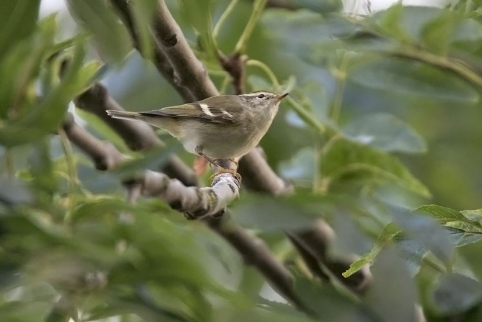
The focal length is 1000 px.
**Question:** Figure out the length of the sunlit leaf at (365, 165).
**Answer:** About 68 millimetres.

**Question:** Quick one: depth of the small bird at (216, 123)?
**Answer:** About 698 millimetres.

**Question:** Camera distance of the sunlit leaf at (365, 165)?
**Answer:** About 616 millimetres.

